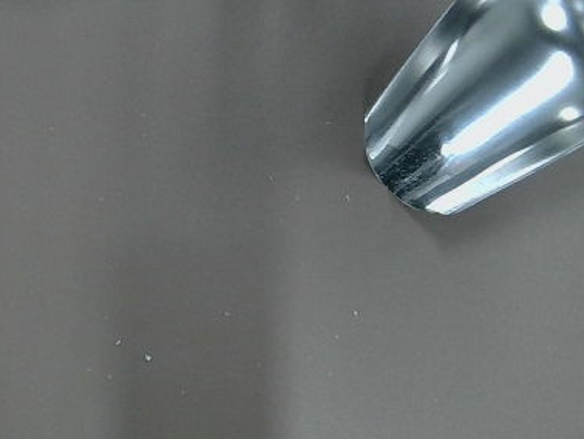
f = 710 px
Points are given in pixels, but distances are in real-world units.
* **dist the spot at <479, 155> to the spot at <505, 433>:** 14 cm.
* **the spot at <433, 11> → the spot at <201, 279> length:** 19 cm.
* **the spot at <433, 11> z distance from camera:** 40 cm.
* **the spot at <505, 433> camera range:** 38 cm.
